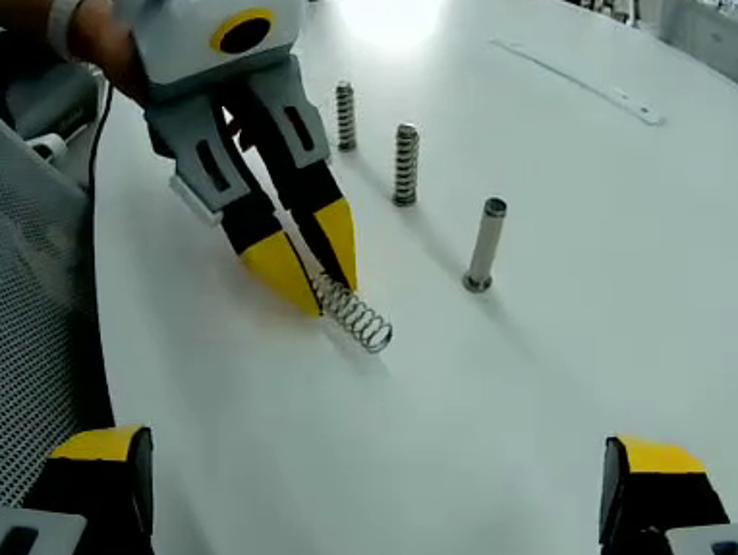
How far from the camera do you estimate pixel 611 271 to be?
23.6 cm

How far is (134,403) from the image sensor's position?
18.3 centimetres

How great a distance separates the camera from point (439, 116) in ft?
1.207

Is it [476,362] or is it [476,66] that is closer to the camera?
[476,362]

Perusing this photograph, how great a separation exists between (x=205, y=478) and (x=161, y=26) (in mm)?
190

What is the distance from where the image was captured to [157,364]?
7.82 inches

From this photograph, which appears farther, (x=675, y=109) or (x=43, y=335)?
(x=675, y=109)

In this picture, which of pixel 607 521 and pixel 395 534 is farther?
pixel 395 534

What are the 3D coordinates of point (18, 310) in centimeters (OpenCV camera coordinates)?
(-22.2, 2.7, 18.9)

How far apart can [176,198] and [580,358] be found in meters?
0.300

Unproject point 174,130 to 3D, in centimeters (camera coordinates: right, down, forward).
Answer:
(-9.2, -6.8, 16.8)

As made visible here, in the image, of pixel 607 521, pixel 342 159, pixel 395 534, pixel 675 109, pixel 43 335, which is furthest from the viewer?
pixel 675 109

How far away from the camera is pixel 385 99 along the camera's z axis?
0.393 meters

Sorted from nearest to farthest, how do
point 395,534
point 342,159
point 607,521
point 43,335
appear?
point 607,521, point 395,534, point 43,335, point 342,159

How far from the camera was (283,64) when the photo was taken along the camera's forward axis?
0.191 metres

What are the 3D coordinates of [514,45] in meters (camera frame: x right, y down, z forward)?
(0.230, -0.356, 0.536)

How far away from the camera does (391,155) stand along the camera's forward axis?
1.056 ft

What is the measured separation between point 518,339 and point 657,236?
162mm

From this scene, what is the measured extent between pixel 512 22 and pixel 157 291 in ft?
2.529

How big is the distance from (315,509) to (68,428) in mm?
149

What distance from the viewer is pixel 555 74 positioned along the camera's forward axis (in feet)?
1.514

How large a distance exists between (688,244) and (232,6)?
339 mm

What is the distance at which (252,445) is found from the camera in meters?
0.173
